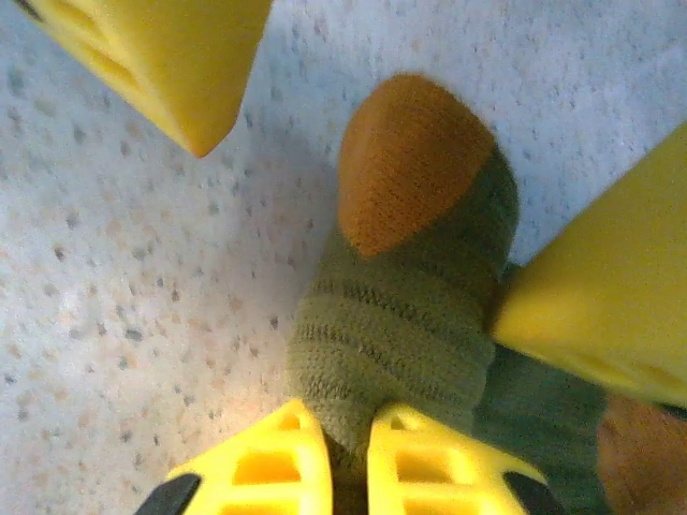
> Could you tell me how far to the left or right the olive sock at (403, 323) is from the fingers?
Right by 0.011 meters.
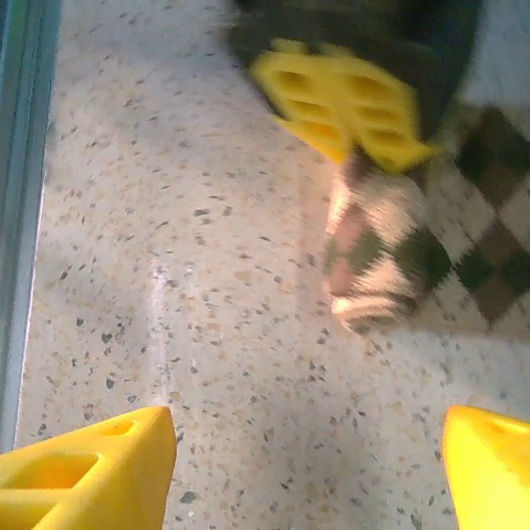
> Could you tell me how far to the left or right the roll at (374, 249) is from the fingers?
Right by 0.019 meters.
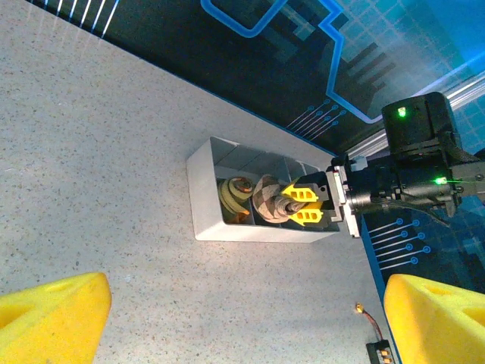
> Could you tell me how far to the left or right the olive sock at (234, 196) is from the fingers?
Left by 0.019 meters.
